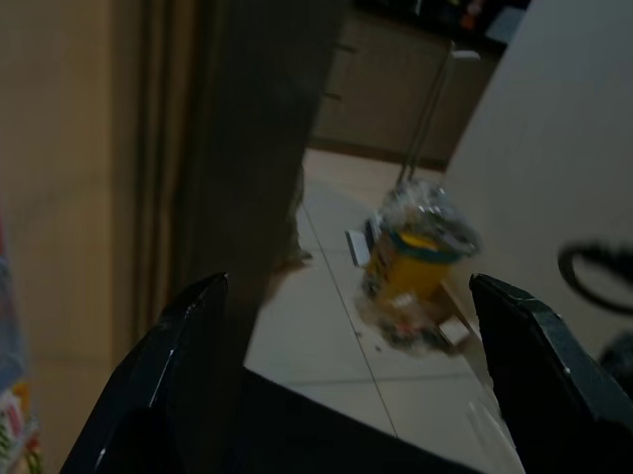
- Farther one, the point at column 577, row 146 or the point at column 157, row 398?
- The point at column 577, row 146
- Compared to the point at column 167, row 319, how much farther from the lens is the point at column 370, row 293? A rough figure will do.
- 112 centimeters
- What's the z-distance of the point at column 570, row 124 from the camera? A rough figure will do.
- 84 centimeters
- Roughly how far is the point at column 577, row 146 from the point at column 370, row 293 in the actual scene? A rough figure will do.
- 65 centimeters
